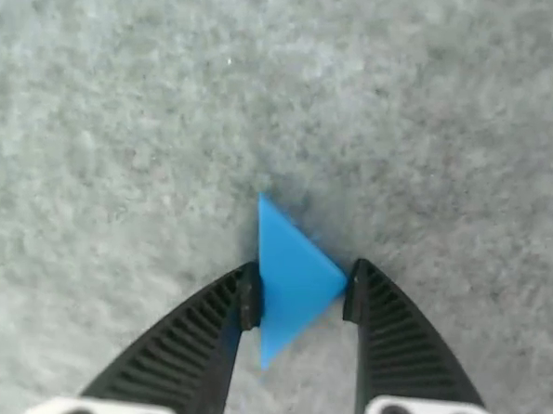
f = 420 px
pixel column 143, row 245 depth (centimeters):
12.1
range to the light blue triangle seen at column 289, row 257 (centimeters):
11.3
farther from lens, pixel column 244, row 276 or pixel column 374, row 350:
pixel column 244, row 276
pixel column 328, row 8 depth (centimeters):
10.6
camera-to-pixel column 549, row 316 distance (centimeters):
12.5
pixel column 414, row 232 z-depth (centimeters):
11.9
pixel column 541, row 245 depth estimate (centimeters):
12.0
